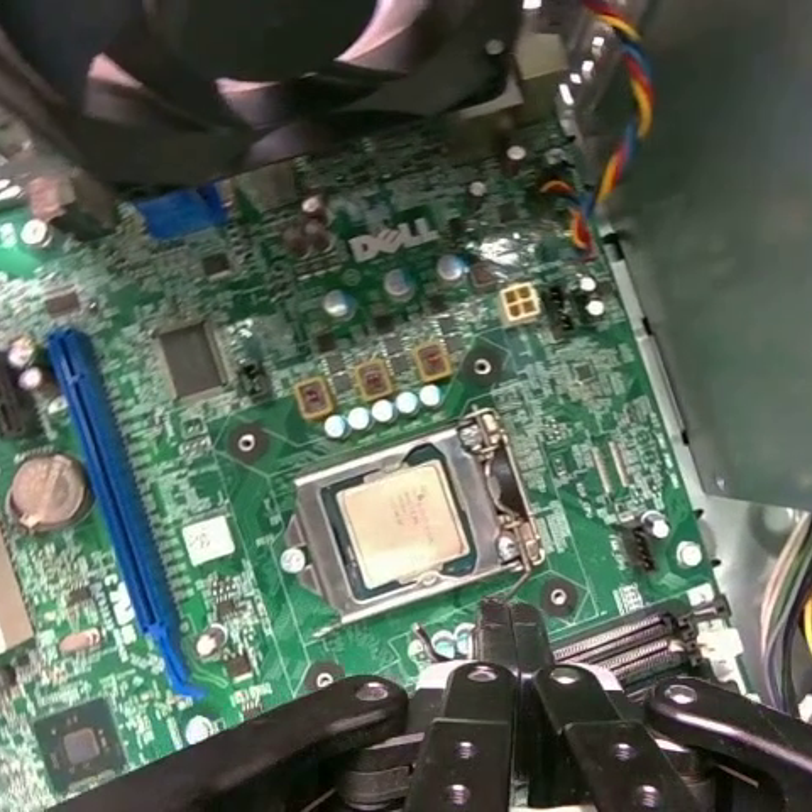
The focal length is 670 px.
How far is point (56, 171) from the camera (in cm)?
17.5
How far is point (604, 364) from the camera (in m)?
0.213
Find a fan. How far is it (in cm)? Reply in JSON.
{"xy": [159, 93], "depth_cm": 13.6}
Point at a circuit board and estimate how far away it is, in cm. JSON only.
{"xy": [317, 342], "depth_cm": 20.6}
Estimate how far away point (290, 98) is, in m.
0.154
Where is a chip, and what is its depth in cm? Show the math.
Location: (188, 345)
Edges: (183, 325), (202, 395)
Span in pixels = sqrt((202 - 183)^2 + (395 - 325)^2) = 73 px
Real span ≈ 2.2 cm
Depth = focal length * real span / span in pixels = 670 * 2.2 / 73 = 20.2 cm
